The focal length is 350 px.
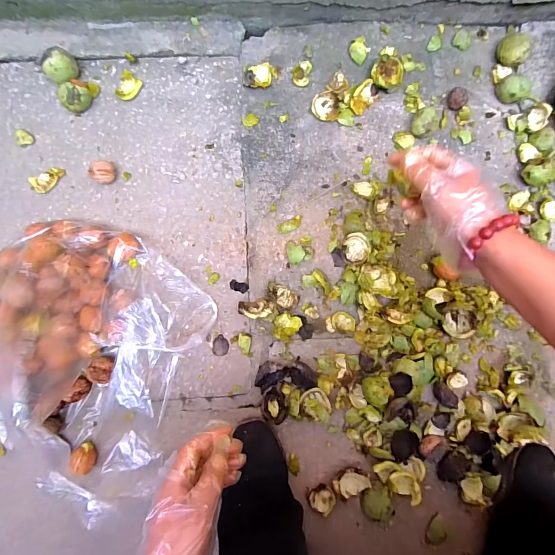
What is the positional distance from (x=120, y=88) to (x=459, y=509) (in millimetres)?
855

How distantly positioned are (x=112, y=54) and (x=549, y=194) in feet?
2.50

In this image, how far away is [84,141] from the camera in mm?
557

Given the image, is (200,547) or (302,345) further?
(302,345)

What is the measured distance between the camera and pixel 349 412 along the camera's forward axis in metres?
0.54

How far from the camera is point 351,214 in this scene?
1.863 ft

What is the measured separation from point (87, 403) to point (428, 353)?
0.53 meters

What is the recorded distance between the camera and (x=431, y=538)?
0.54 metres

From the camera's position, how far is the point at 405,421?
539mm

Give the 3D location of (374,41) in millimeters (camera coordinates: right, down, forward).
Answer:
(165, -401, 581)

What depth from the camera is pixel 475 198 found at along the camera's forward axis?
31.4 cm

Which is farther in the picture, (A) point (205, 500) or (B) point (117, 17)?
(B) point (117, 17)

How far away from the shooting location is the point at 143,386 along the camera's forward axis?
51.3 cm

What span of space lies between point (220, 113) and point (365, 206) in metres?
0.28

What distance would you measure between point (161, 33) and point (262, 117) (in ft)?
0.68

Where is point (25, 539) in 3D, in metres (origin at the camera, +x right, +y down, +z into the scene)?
(-0.371, 0.386, 0.526)

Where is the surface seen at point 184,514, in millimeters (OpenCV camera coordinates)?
(-85, 218, 326)

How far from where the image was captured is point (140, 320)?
48.1cm

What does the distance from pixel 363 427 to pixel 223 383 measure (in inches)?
9.05

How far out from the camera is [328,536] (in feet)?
1.76

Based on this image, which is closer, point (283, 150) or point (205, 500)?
point (205, 500)
